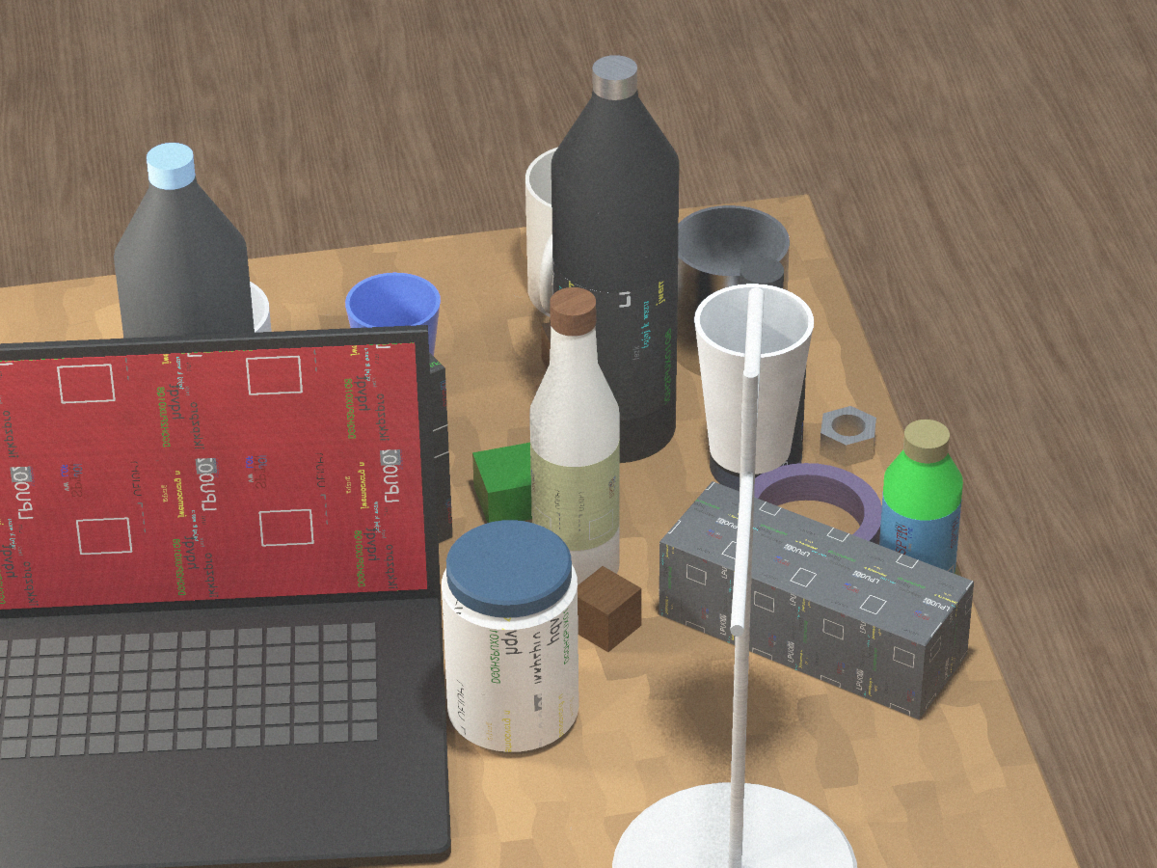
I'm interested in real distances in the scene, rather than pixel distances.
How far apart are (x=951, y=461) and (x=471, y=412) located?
0.393 metres

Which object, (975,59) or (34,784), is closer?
(34,784)

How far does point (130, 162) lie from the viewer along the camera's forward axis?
156.54 inches

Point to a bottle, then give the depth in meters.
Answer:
[577,441], 2.174 meters

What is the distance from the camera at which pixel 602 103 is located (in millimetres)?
2204

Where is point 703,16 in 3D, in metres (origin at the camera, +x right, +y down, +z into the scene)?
(0.160, -0.534, 4.211)

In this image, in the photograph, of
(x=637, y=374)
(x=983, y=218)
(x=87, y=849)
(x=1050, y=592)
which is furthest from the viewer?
(x=983, y=218)

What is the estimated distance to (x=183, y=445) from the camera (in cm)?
216.0

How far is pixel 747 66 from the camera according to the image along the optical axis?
412.4 cm

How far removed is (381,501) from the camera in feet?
7.199

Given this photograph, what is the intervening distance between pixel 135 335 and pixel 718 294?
436mm

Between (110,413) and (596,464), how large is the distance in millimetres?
323

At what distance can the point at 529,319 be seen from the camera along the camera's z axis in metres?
2.496

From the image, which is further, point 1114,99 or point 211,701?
point 1114,99

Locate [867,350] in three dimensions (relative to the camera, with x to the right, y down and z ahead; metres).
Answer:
(0.216, -0.063, 2.464)

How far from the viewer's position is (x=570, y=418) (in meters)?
2.168

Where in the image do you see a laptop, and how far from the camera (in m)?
(221, 603), 2.234 m

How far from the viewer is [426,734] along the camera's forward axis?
2.143 meters

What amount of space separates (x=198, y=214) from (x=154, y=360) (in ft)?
0.329
